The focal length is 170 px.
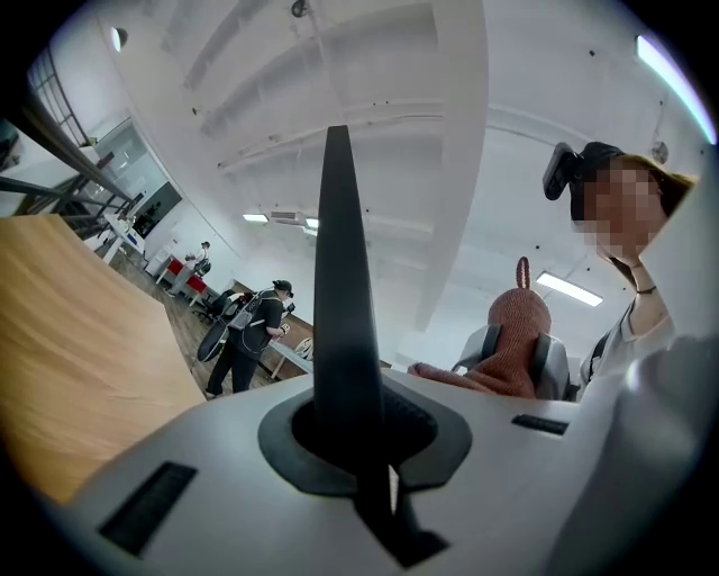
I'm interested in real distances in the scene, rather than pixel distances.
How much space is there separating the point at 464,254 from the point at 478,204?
1031mm

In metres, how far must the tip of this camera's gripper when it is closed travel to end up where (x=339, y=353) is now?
0.033

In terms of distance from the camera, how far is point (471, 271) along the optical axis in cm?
301.5

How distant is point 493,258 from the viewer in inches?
99.25

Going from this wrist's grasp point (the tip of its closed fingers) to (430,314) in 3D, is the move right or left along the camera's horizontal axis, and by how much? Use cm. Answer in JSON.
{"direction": "right", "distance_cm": 106.3}

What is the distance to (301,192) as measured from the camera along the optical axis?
11.439ft

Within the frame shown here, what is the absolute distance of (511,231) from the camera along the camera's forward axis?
200.5cm

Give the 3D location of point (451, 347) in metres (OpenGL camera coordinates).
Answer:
(1.729, -1.127, -2.859)

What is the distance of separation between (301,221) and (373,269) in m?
2.038

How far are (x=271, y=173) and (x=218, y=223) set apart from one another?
2.839m

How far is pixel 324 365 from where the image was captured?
0.087m

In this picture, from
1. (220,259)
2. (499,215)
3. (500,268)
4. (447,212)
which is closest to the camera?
(447,212)

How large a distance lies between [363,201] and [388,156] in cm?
100.9

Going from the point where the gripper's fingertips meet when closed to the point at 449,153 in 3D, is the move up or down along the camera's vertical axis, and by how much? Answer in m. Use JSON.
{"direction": "up", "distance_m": 0.810}

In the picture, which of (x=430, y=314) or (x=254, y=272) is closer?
(x=430, y=314)

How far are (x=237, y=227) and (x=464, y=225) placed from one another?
21.701 ft

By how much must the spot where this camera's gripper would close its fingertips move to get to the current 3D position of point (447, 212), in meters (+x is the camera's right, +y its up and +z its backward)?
(0.622, 0.582, -0.958)

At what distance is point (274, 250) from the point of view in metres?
5.479

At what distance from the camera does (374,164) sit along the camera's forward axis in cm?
230.6

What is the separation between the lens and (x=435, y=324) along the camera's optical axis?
124.36 inches

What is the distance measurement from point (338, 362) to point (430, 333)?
3424 mm

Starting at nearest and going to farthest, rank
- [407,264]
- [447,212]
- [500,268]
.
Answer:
[447,212]
[500,268]
[407,264]

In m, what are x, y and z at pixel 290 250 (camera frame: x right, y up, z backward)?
(-2.227, 1.197, -5.303)

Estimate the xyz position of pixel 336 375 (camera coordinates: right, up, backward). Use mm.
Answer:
(-12, -48, -86)

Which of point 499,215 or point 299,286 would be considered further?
point 299,286

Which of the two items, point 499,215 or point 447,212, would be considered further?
point 499,215

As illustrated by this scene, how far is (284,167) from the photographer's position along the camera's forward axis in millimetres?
3024
